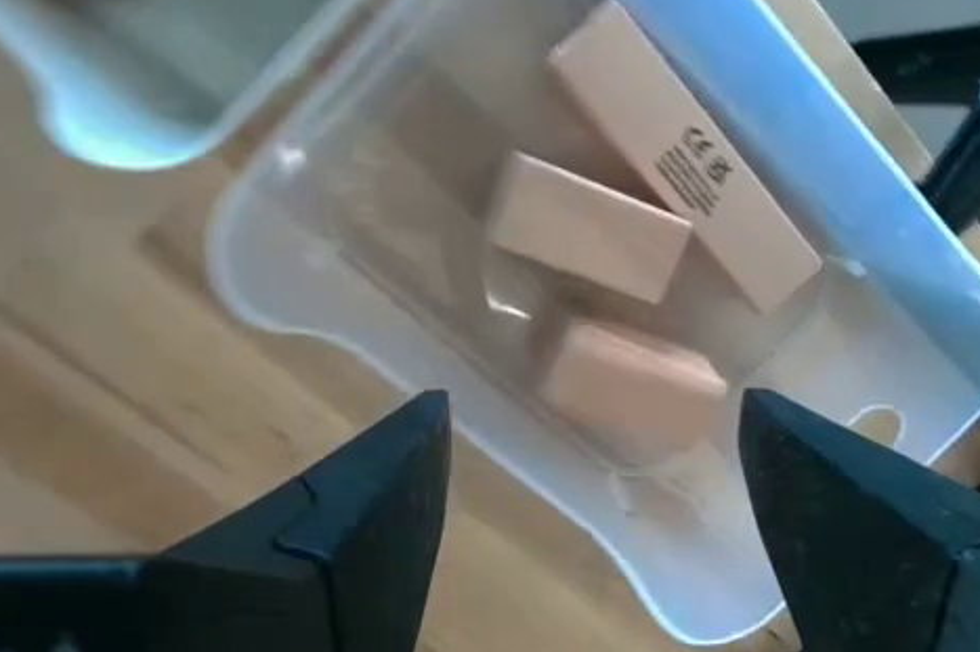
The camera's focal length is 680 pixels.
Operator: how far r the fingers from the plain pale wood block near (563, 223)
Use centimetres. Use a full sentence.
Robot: Right now, the plain pale wood block near (563, 223) is 11.3 cm from the gripper tips.
